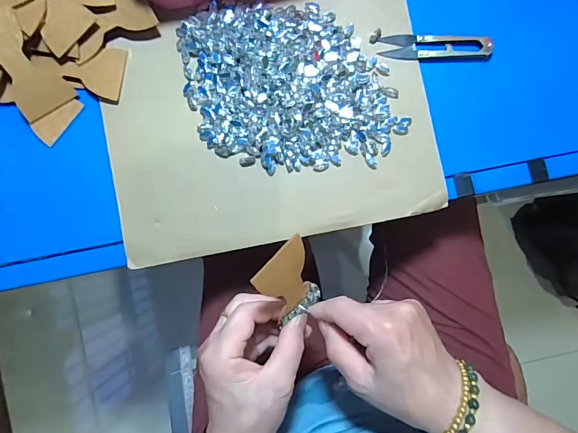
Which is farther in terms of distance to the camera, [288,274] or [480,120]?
[480,120]

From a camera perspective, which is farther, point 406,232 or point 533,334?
point 533,334

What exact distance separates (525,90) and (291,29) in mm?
280

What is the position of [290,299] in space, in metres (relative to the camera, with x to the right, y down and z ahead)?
(0.001, 0.063, 0.283)

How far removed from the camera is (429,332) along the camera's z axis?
250 millimetres

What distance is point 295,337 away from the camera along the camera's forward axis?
0.926ft

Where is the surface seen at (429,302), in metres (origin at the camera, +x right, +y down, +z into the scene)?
(0.153, 0.093, 0.397)

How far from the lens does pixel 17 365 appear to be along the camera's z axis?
107.1cm

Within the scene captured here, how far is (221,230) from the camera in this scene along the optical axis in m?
0.343

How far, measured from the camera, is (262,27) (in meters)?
0.329

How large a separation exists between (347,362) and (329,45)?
265 mm

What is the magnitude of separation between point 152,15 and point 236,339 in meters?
0.283

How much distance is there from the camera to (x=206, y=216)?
1.126 ft

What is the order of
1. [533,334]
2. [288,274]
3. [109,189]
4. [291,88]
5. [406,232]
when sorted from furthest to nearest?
1. [533,334]
2. [406,232]
3. [109,189]
4. [291,88]
5. [288,274]

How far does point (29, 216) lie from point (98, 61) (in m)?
0.154

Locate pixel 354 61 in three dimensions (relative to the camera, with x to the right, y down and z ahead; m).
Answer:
(0.059, -0.139, 0.333)

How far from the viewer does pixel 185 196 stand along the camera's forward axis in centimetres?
34.5

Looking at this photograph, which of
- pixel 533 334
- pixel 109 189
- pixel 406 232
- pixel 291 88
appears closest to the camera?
pixel 291 88

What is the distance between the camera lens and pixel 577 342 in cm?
93.6

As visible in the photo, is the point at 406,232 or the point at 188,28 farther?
the point at 406,232

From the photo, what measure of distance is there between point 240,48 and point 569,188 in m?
0.588

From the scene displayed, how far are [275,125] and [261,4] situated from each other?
0.375 ft

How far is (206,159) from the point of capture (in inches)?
13.53
